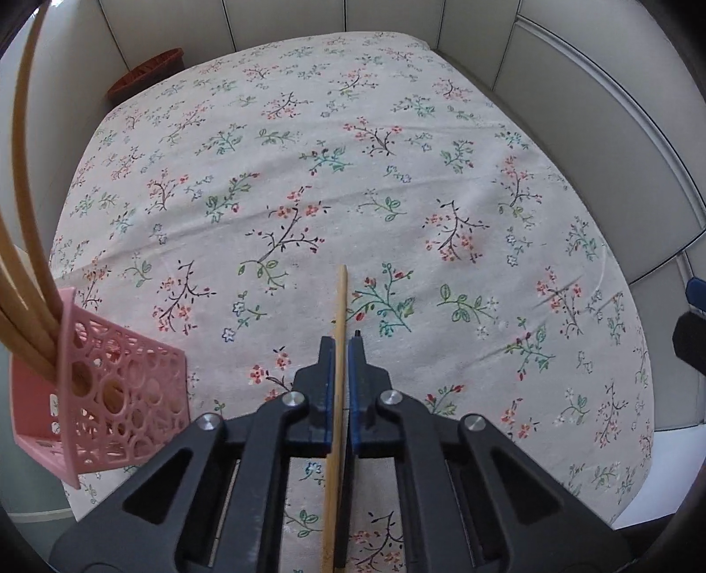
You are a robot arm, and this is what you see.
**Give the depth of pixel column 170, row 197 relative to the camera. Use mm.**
~199 millimeters

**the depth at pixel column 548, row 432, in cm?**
~11.9 centimeters

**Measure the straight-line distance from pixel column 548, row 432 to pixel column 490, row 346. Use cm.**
~8.1 centimeters

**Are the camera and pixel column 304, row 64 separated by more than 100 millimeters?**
yes

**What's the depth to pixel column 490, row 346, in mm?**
~147 millimeters

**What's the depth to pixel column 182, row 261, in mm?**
~178 millimeters

